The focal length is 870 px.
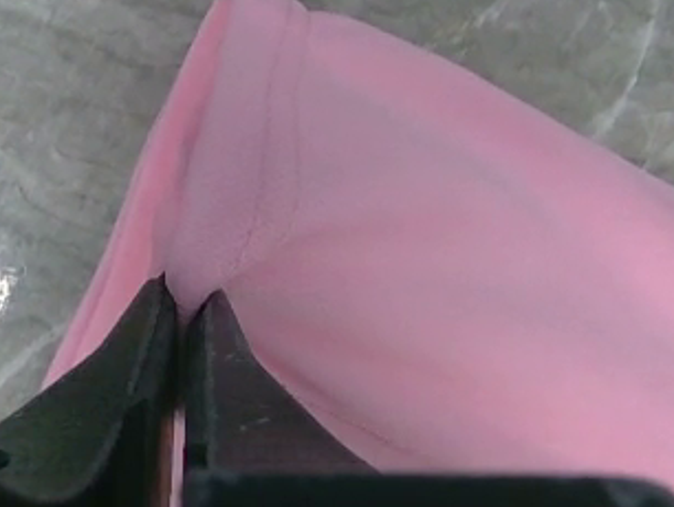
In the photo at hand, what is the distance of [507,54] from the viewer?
0.233 m

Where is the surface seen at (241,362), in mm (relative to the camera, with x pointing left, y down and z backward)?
(12, 13, -106)

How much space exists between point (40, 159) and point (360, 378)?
0.327ft

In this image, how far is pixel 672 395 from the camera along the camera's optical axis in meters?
0.254

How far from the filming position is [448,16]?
0.226 metres

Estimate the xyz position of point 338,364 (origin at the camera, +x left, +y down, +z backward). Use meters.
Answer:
(0.000, 0.029, -0.227)

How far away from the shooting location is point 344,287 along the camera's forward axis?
22.1 centimetres

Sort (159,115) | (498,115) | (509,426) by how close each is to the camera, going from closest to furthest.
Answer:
(159,115)
(498,115)
(509,426)

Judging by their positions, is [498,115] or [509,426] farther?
[509,426]

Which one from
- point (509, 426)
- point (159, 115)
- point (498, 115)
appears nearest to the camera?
point (159, 115)

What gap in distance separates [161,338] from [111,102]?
11.2 cm

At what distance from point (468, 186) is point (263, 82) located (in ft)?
0.192

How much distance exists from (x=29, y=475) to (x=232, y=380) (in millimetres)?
33

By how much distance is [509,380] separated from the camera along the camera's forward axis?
0.790ft

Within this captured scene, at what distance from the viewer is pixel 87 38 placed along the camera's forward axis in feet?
0.671

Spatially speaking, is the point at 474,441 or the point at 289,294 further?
the point at 474,441

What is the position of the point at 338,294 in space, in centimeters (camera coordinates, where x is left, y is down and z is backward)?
(0.0, 1.0, -22.1)

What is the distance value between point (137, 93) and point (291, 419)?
142 mm

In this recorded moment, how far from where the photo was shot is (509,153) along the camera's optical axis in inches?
8.84

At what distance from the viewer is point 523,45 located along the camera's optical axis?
0.233 metres

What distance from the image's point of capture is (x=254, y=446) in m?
0.081

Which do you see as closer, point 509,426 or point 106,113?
point 106,113

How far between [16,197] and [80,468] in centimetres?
15.5
